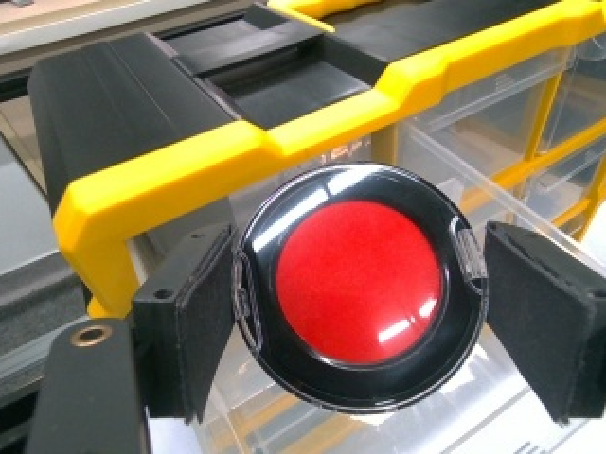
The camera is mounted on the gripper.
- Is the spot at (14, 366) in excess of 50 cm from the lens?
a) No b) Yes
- b)
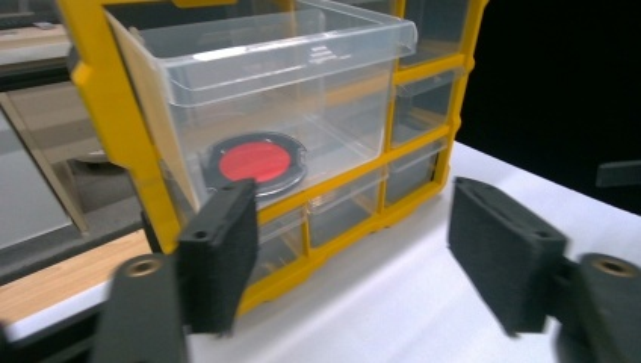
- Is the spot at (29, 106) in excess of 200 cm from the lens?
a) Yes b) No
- b)
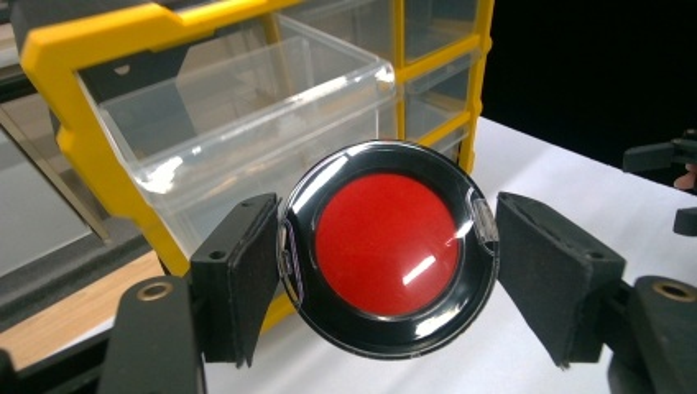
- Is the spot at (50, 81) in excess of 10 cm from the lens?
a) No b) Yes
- b)
